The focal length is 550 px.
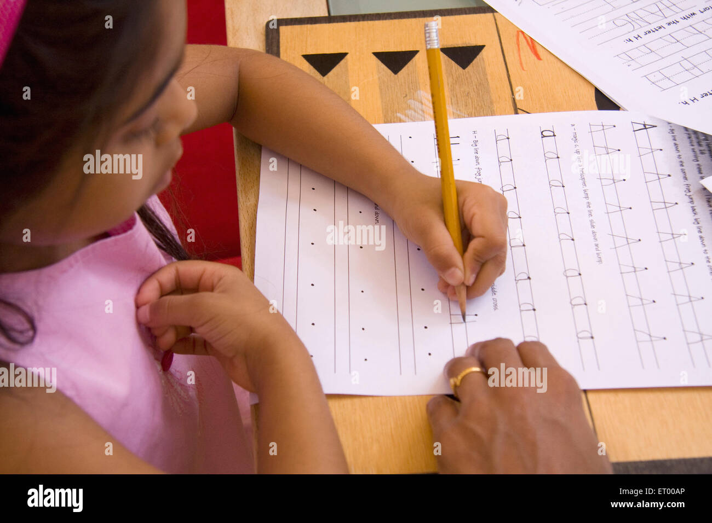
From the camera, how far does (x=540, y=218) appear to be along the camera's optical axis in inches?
22.1

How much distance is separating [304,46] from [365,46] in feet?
0.25

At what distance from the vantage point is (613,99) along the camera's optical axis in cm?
64

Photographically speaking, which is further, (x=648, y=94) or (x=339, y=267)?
(x=648, y=94)

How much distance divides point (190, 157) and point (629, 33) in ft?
2.89

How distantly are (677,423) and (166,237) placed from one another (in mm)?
574

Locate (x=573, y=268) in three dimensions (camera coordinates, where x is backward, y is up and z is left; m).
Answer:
(-0.53, -0.01, -0.21)

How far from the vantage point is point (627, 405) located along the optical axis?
458 mm

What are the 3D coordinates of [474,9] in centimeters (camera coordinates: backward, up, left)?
(-72, 33, -16)

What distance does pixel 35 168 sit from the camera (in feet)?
1.33

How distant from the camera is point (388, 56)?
2.26ft

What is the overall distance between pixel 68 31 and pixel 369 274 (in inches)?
12.4

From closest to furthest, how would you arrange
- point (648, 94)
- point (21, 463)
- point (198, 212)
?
point (21, 463) < point (648, 94) < point (198, 212)

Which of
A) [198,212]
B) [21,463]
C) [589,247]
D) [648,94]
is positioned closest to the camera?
[21,463]

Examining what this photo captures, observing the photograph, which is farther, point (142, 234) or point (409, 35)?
point (409, 35)

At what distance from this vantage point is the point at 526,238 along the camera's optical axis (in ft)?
1.81

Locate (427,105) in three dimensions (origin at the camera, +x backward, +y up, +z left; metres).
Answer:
(-0.65, 0.18, -0.08)

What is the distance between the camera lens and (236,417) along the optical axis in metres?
0.72

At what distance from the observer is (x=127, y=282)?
541 mm

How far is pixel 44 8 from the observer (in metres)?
0.37

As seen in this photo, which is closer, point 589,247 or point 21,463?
point 21,463

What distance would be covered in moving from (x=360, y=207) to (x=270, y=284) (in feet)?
0.44

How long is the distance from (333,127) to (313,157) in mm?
40
